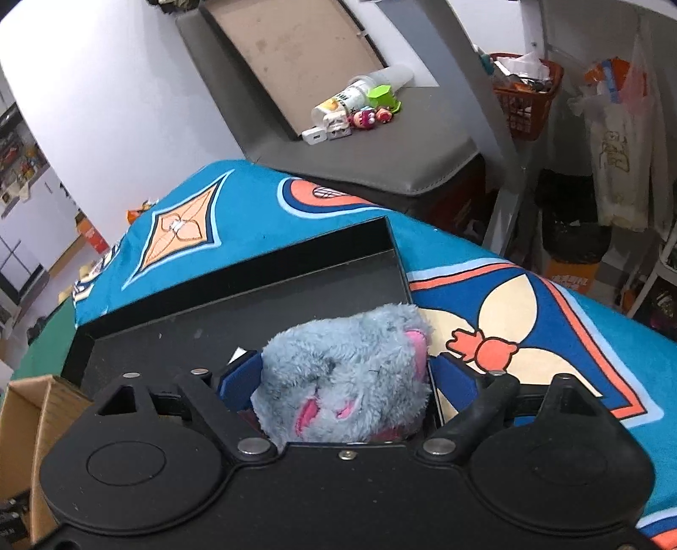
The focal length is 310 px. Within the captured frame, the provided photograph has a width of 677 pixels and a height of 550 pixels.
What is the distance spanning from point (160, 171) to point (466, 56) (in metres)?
1.443

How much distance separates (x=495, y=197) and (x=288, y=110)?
0.441 meters

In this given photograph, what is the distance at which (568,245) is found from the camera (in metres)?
0.439

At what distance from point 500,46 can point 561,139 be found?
0.226m

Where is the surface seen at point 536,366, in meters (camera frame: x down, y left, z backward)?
(0.053, -0.115, -0.162)

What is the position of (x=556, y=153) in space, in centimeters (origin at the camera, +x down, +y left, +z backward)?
(-26.4, -44.0, -52.0)

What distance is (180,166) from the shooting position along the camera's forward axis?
1.295 metres

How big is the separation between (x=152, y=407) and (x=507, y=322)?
0.196 metres

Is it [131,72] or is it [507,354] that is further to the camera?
[131,72]

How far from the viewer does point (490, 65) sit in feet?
0.876

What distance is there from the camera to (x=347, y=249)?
247 millimetres

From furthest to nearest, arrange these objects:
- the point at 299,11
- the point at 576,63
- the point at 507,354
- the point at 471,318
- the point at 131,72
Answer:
1. the point at 131,72
2. the point at 299,11
3. the point at 576,63
4. the point at 471,318
5. the point at 507,354

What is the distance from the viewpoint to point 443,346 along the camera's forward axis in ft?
0.623

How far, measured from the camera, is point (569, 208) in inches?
18.30

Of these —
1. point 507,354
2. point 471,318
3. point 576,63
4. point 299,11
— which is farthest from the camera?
point 299,11

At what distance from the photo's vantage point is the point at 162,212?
490mm

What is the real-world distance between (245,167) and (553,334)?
478 millimetres

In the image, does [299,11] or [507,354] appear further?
[299,11]

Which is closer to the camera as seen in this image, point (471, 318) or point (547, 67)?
point (471, 318)

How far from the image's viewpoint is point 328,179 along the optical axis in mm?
427

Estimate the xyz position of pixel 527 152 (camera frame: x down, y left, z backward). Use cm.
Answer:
(-21.3, -30.1, -43.7)

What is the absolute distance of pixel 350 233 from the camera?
0.239 m

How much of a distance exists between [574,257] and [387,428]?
508mm
